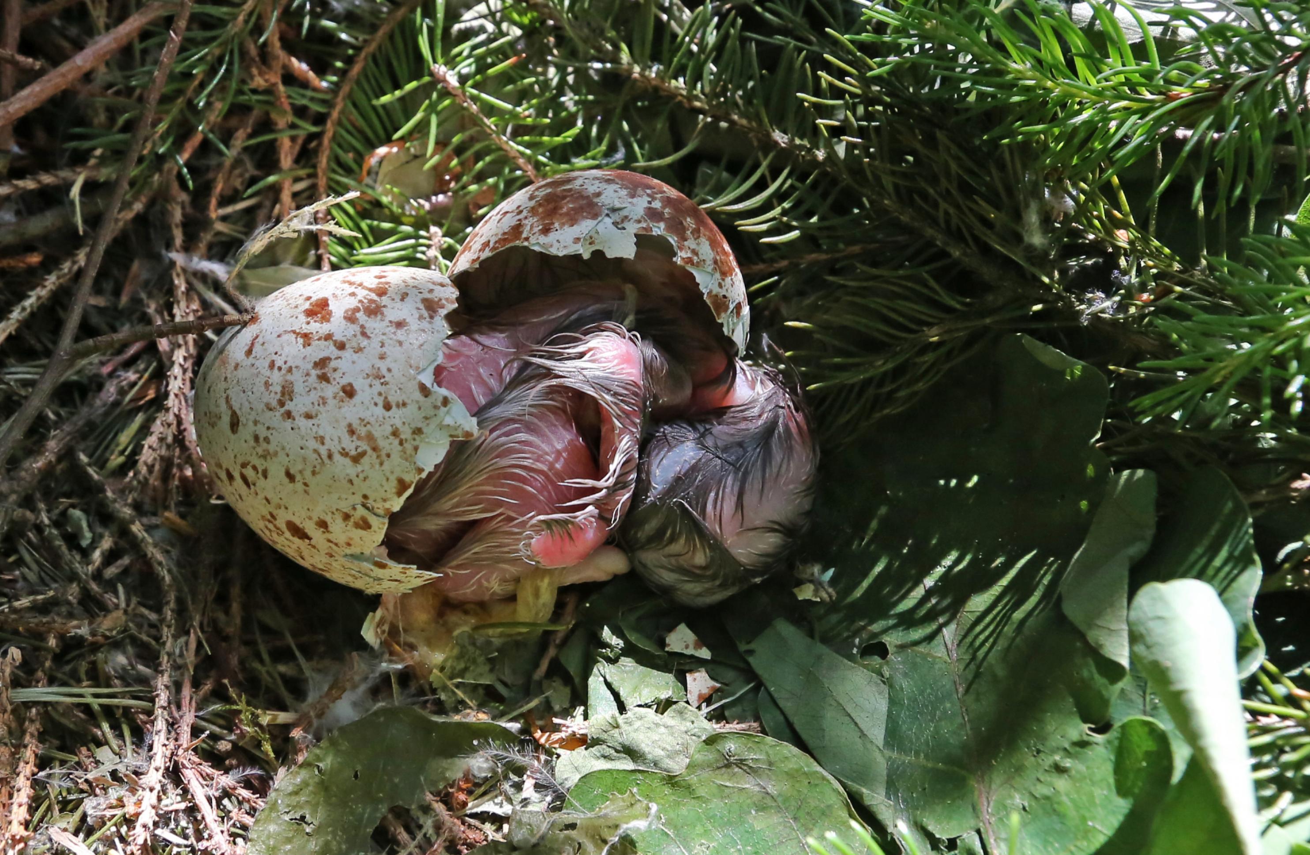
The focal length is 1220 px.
Prompt: How far should the jaws open to grab the cracked eggshell @ (332, 416) in m?
Response: 0.04 m

Prompt: Any idea how wide the green leaf @ (979, 616) is in m?
Response: 0.06 m

Prompt: What's the z-distance of the cracked eggshell @ (332, 416) from the camera in m?
Response: 0.17 m

Prompt: Camera-to-green leaf @ (979, 616) range in m?
Response: 0.17 m

